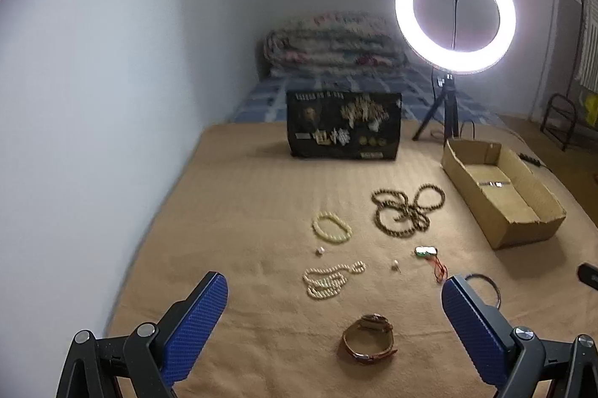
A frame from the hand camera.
How long is the black bag seen at column 329, row 124 in actual size? Report lengths in centimeters.

23.6 cm

Measure the width of the black bag seen at column 329, row 124 from the image. Report lengths in centimeters.

14.1 cm

Which is nearest the camera out of the cardboard box seen at column 515, row 210 and the black tripod seen at column 447, row 96?

the cardboard box

